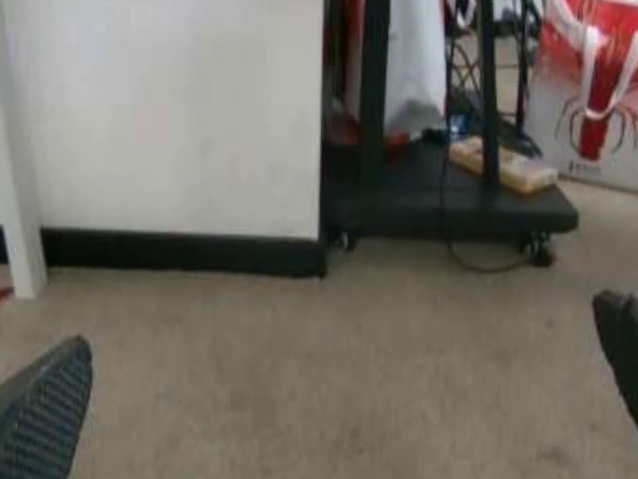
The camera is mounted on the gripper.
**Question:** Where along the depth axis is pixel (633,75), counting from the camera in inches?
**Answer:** 47.9 inches

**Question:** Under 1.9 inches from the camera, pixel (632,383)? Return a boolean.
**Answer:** false

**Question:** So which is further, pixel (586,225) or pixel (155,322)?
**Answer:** pixel (586,225)

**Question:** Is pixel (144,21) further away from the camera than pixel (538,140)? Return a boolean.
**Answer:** false

